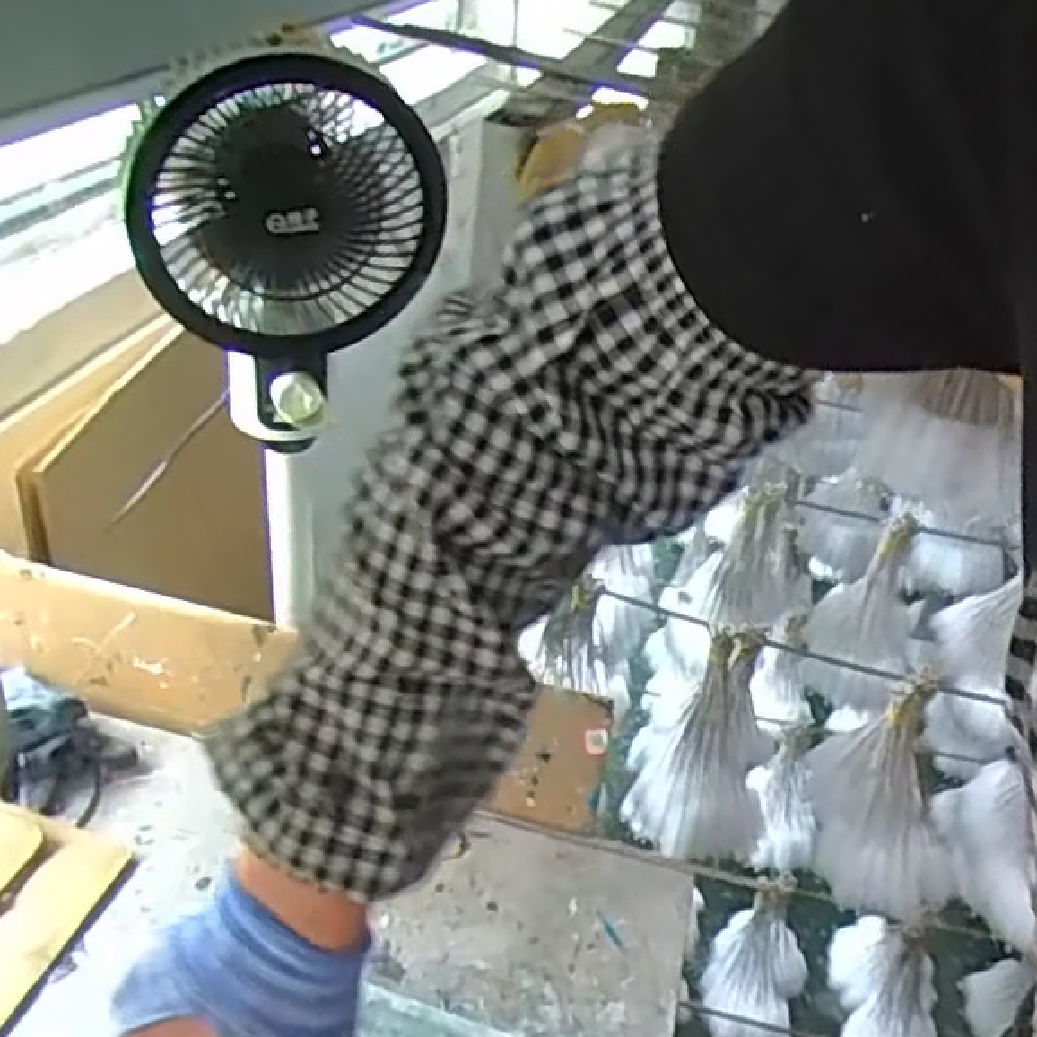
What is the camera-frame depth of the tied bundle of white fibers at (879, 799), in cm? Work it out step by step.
Opposite edges: (896, 690), (917, 918)
Real size parallel to the image plane ≈ 20.2 cm
Size in the image = sqrt((917 - 896)^2 + (918 - 690)^2) = 229 px
Focal length ≈ 1040 px
Distance = focal length * real size / size in the image = 1040 * 20.2 / 229 = 91.7 cm
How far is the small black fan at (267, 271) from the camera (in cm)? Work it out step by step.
Opposite edges: (282, 44), (282, 451)
Real size parallel to the image plane ≈ 30.3 cm
Size in the image = 451 - 44 = 407 px
Distance = focal length * real size / size in the image = 1040 * 30.3 / 407 = 77.4 cm
